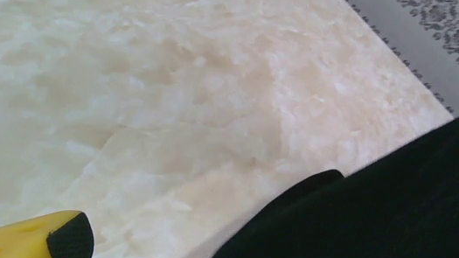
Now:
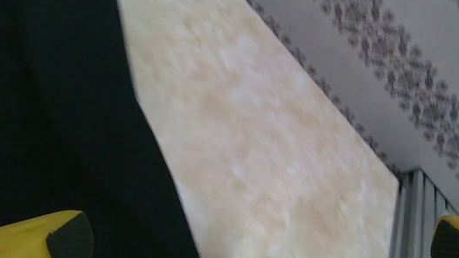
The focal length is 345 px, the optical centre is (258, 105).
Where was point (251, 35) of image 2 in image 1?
[427, 107]
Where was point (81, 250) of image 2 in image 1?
on the gripper
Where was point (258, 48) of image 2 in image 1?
[433, 116]
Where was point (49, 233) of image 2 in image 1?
on the gripper
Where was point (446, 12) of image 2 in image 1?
out of view
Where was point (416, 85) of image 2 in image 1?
out of view
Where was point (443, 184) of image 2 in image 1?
out of view
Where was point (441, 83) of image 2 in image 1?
out of view
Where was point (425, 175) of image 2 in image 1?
out of view
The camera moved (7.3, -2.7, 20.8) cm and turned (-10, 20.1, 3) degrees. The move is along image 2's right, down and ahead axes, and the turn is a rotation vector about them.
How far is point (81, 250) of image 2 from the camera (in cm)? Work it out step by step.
Match in image 1: it moves with the camera, so can't triangulate
Depth by eye ≈ 9.1 cm
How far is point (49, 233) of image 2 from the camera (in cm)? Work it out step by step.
Match in image 1: it moves with the camera, so can't triangulate
Depth by eye ≈ 7.7 cm
